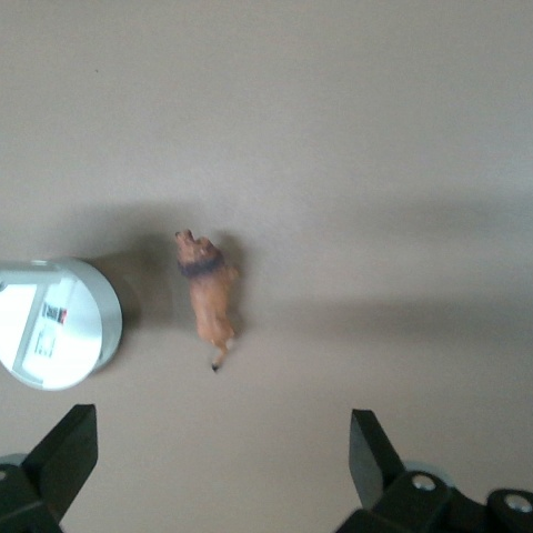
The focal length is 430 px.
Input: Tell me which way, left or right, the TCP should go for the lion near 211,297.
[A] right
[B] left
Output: B
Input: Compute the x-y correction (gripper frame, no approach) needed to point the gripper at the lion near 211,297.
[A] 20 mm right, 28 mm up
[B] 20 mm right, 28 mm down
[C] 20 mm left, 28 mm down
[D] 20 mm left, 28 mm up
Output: D
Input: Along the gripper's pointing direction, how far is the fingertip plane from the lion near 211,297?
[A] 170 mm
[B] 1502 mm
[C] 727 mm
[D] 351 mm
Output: A
